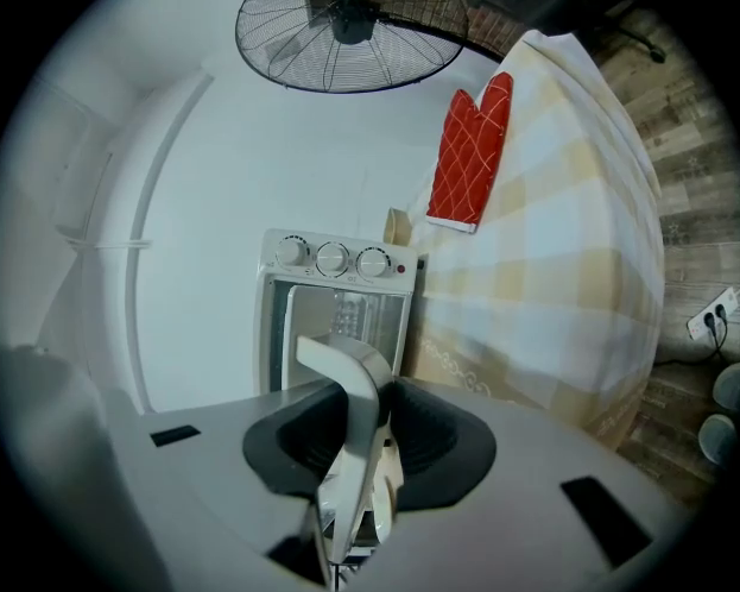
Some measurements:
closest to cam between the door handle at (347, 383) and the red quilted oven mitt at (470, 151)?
door handle
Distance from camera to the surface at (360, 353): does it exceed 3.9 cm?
yes
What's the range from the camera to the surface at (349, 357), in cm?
8.9
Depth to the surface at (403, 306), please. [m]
0.281
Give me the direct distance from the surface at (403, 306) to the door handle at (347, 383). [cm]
20.6
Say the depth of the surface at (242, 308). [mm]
611
